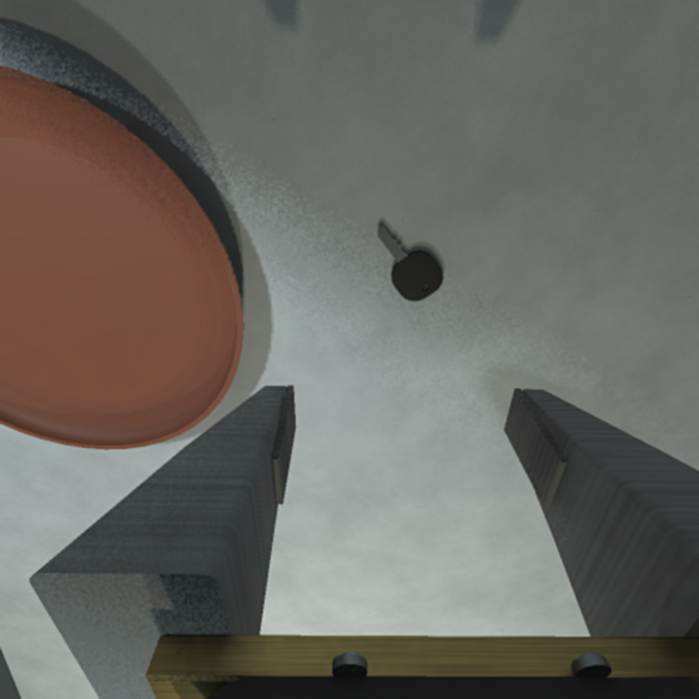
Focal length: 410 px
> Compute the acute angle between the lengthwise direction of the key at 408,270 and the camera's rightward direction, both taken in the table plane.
roughly 52 degrees
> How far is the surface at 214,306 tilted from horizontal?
roughly 17 degrees
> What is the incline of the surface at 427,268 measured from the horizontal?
roughly 0 degrees
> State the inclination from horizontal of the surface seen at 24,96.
roughly 27 degrees
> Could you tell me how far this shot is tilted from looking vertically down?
roughly 31 degrees
